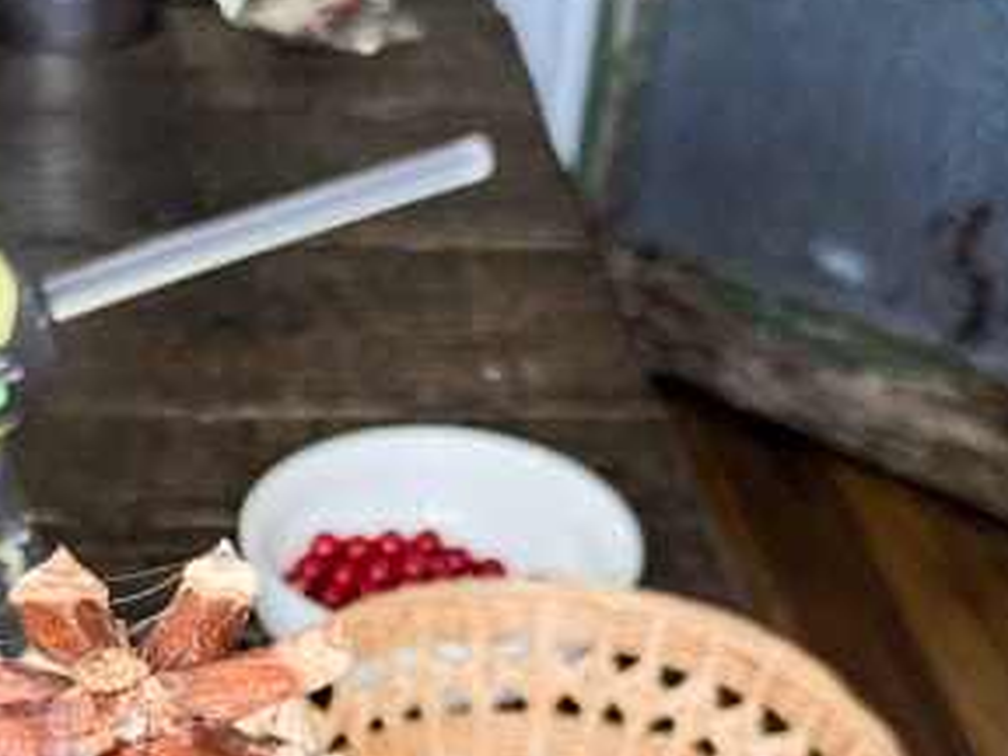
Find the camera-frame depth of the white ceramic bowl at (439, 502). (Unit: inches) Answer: 37.7 inches
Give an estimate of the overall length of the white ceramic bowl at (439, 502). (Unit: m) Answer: 0.122 meters
